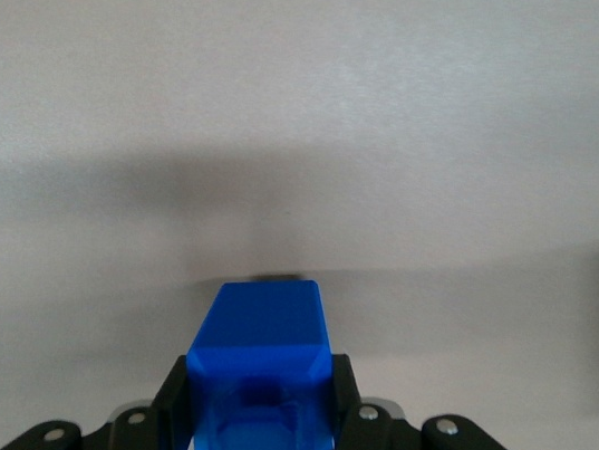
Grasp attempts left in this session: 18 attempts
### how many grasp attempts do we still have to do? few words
18 attempts left

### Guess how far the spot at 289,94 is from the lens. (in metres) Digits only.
0.201

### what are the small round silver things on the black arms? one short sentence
They are metal fastener heads, like screws or bolts.

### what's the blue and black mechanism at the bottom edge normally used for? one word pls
Gripping

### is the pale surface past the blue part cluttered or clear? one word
Clear

